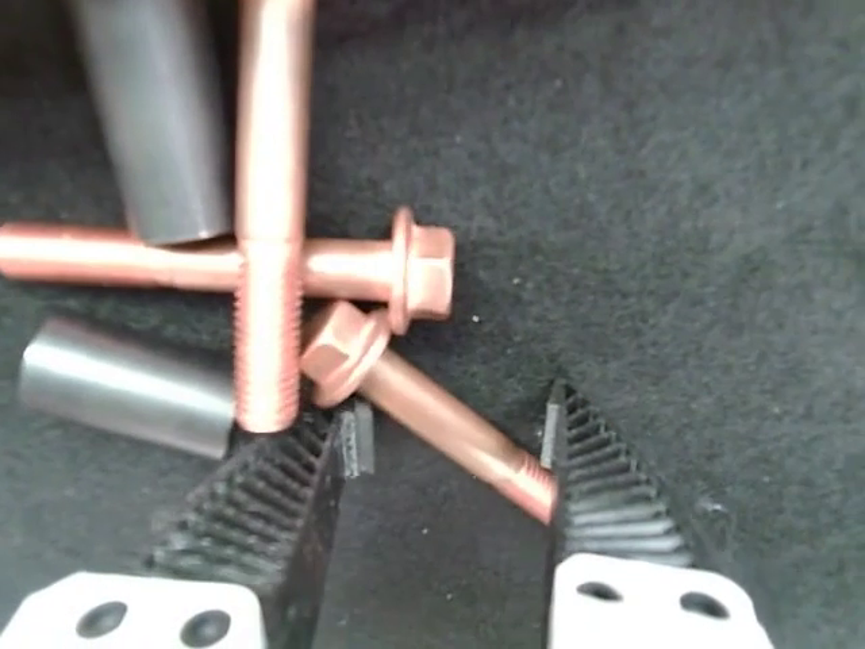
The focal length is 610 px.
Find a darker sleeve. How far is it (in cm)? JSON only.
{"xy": [157, 122], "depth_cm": 9.7}
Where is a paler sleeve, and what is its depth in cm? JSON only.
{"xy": [122, 384], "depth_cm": 11.7}
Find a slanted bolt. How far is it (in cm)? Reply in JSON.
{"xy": [434, 414], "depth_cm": 12.5}
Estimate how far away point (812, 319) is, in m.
0.127
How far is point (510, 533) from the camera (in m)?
0.146
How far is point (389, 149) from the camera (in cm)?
11.3
